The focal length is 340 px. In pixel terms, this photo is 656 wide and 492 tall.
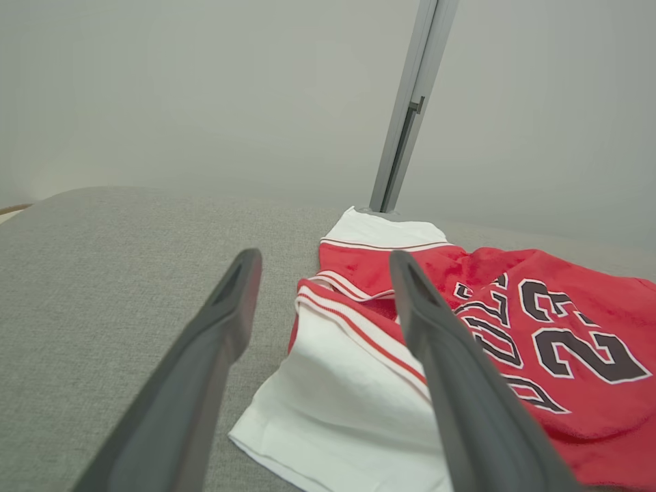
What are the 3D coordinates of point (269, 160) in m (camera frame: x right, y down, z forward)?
(-0.128, -0.189, 0.732)

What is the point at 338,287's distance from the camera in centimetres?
29.3

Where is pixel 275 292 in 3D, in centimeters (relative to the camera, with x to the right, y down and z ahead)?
(-4.6, 4.0, 29.2)

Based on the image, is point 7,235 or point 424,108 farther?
point 424,108

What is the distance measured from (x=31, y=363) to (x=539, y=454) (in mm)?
277

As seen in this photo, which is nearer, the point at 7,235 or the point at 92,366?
the point at 92,366

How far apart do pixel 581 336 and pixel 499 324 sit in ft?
0.238

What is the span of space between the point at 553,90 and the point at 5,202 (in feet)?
4.123

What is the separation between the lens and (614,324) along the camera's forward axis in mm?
294

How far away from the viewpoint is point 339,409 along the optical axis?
188mm

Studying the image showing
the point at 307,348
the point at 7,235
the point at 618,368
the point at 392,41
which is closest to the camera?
the point at 307,348

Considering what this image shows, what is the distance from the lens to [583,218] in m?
0.808

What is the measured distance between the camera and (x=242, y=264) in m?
0.094

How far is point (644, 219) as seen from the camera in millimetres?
804

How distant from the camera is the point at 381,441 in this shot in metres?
0.193

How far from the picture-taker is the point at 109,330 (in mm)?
239

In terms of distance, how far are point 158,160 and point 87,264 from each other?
503 millimetres

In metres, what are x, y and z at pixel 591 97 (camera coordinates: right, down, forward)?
(0.553, -0.312, 0.660)

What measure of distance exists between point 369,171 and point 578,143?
47.0cm

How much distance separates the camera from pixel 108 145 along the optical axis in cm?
70.8

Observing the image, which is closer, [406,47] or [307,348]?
[307,348]

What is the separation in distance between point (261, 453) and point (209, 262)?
0.180 meters

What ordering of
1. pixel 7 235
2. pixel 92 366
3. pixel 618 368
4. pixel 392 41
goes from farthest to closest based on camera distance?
1. pixel 392 41
2. pixel 7 235
3. pixel 618 368
4. pixel 92 366
